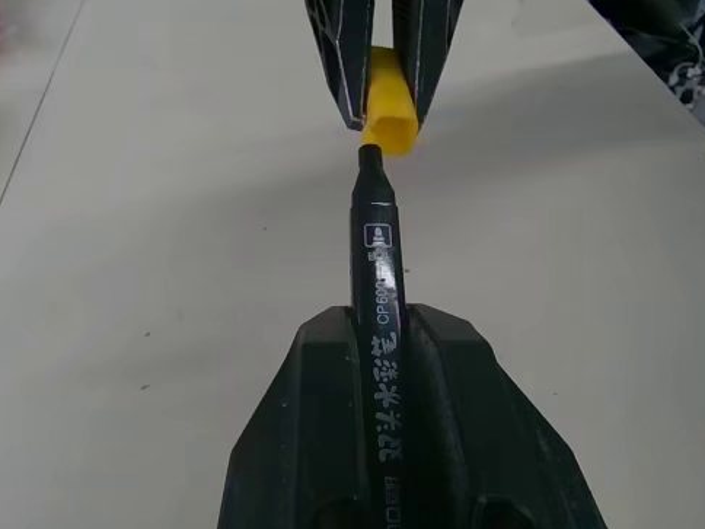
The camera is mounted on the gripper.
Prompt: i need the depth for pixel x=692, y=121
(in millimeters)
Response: The camera is 307 millimeters from pixel x=692, y=121.

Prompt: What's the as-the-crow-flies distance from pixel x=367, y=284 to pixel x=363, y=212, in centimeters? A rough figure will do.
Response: About 2 centimeters, straight-line.

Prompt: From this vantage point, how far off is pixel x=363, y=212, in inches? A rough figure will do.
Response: Pixel x=363, y=212 sits about 4 inches away.

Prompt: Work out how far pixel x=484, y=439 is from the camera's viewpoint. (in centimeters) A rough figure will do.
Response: 6 centimeters.

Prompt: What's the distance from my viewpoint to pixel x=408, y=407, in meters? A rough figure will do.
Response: 0.08 meters, roughly.

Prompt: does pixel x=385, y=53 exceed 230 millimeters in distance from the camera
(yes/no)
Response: No

